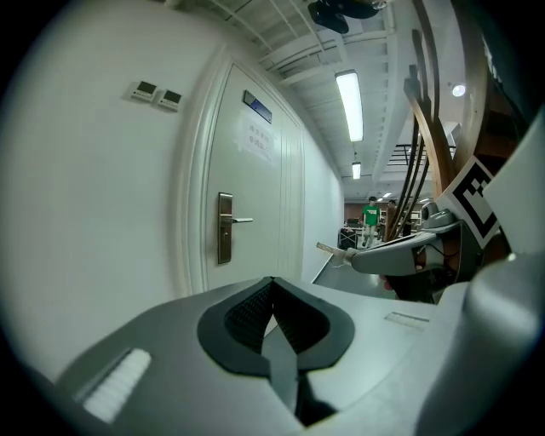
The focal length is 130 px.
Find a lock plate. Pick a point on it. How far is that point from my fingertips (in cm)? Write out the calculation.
Where the fingertips would meet: at (281, 275), depth: about 11.0 cm
Lock plate: at (224, 227), depth: about 55.7 cm
Ahead = object depth - fingertip depth = 55.7 - 11.0 = 44.7 cm
Right of the fingertips: about -22.5 cm
Down from the fingertips: about -0.4 cm
Straight-line distance = sqrt(ahead^2 + right^2 + down^2) = sqrt(44.7^2 + (-22.5)^2 + (-0.4)^2) = 50.0 cm
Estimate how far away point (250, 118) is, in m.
0.65
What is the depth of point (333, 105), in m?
1.30
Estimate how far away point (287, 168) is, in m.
1.00
